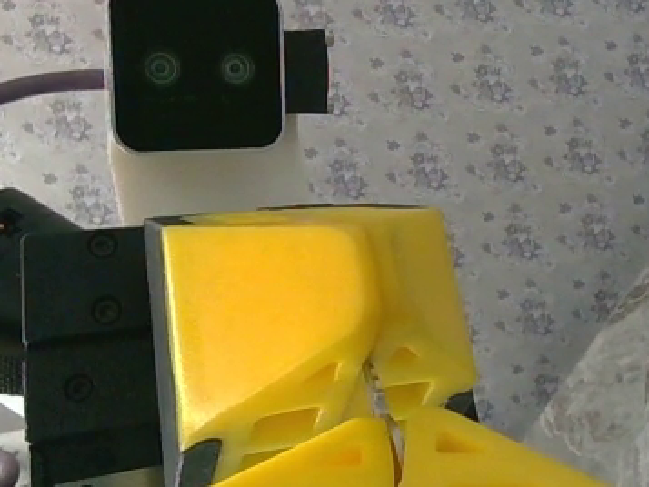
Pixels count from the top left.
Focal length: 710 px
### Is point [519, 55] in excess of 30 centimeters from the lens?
Yes.

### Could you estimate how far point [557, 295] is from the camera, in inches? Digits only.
29.3

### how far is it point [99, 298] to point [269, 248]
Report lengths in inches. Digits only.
3.7

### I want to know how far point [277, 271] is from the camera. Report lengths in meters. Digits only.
0.094

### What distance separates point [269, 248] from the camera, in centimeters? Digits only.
9.4

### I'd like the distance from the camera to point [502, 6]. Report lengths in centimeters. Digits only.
70.4

